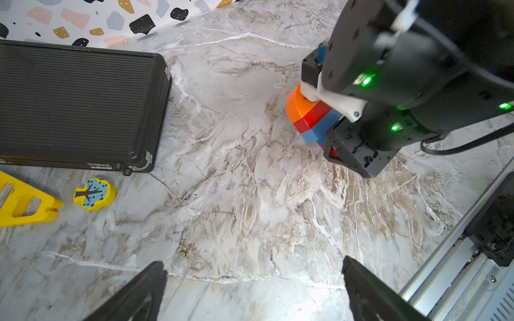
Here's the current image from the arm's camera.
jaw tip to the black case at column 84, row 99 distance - 14.8 in
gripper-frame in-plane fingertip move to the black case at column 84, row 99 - left by 11.0 in, then up by 1.8 in
